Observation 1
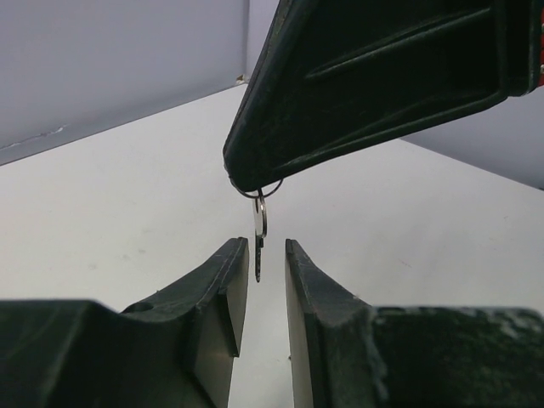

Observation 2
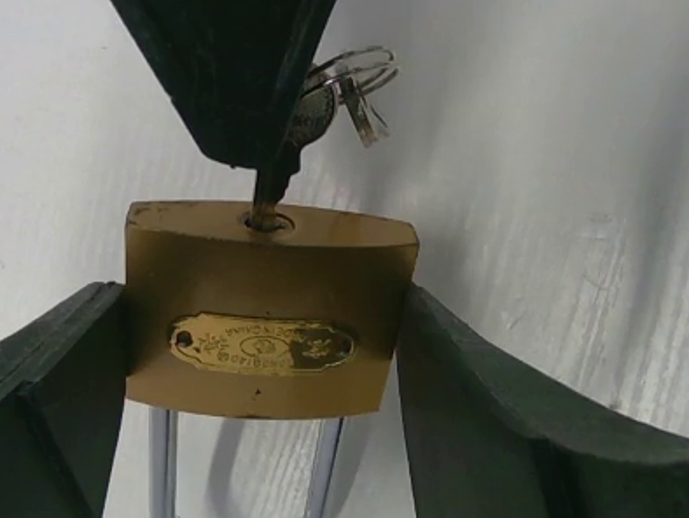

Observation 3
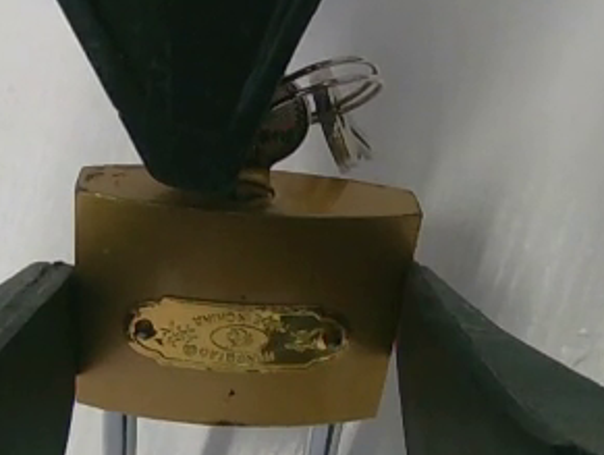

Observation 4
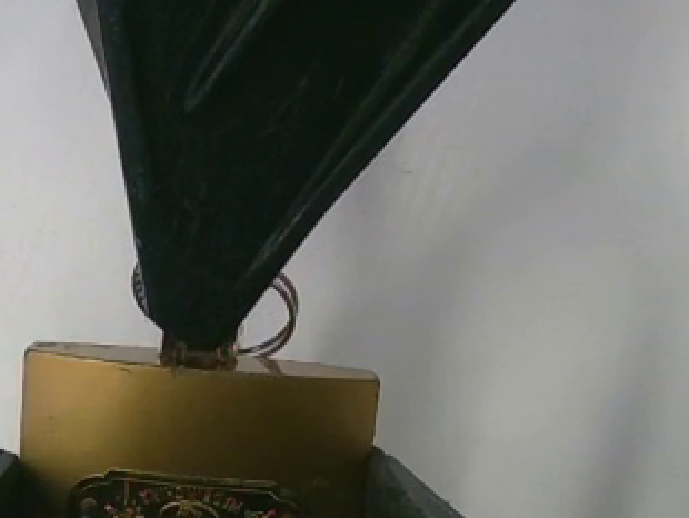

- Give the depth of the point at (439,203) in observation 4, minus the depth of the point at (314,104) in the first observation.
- 0.160 meters
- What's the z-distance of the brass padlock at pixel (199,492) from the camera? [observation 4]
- about 0.130 meters
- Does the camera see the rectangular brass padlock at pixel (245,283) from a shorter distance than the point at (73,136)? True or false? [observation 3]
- true
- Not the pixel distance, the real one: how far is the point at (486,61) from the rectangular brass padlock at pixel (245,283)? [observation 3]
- about 0.098 meters
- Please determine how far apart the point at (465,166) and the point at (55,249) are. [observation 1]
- about 0.593 meters
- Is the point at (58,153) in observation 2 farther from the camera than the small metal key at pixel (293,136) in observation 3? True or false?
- true
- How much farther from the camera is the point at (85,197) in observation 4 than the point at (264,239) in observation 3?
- 0.133 meters
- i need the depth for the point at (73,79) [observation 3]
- about 0.223 meters
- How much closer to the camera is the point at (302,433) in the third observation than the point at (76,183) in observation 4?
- 0.059 meters
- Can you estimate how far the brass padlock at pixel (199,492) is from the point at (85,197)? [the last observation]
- about 0.156 meters
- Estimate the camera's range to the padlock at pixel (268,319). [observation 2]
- about 0.134 meters
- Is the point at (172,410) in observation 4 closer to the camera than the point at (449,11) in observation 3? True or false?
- true
